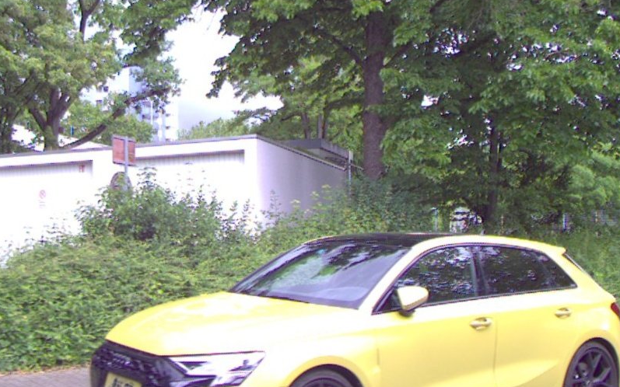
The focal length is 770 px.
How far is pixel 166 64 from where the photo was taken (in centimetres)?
3235

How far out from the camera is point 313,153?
18.3 meters

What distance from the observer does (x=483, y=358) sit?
5.44 meters

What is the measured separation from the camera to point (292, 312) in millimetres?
4605

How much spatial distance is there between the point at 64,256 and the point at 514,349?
17.1 feet

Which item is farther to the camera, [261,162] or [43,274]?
[261,162]

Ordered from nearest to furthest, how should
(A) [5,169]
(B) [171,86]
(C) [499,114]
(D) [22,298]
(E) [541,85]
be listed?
(D) [22,298], (C) [499,114], (E) [541,85], (A) [5,169], (B) [171,86]

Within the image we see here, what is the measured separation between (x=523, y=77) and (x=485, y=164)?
30.6 feet

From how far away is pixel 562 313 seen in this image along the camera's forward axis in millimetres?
6017

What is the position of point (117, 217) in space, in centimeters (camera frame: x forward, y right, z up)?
(941, -243, -28)

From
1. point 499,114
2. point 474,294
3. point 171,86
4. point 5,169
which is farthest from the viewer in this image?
point 171,86

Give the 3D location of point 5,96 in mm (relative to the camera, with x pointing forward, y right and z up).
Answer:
(26108, -10842, 3388)

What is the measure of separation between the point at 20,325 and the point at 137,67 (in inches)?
1080

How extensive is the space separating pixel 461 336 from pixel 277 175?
10724mm

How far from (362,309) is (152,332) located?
1.30 m

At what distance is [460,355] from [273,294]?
1.32 meters

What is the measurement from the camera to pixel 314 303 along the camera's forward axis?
15.7 ft

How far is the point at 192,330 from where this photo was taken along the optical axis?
4386 mm

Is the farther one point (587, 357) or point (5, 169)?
point (5, 169)

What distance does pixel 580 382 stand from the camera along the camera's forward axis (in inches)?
248

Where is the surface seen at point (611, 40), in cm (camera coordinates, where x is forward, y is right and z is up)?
(1214, 421, 210)

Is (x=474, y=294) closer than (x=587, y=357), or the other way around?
(x=474, y=294)

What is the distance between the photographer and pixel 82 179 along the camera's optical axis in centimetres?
1566
